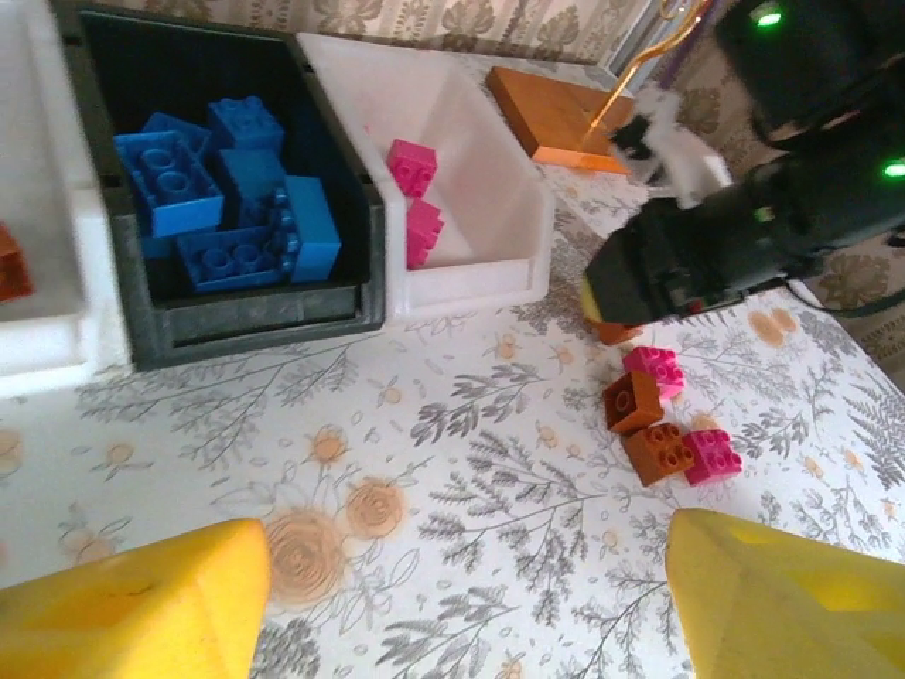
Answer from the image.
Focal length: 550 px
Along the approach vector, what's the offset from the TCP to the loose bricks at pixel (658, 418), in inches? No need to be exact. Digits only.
9
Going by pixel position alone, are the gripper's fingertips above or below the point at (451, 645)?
above
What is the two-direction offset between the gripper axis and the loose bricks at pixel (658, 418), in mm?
124 right / 123 down
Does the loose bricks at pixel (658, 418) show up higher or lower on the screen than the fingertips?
higher
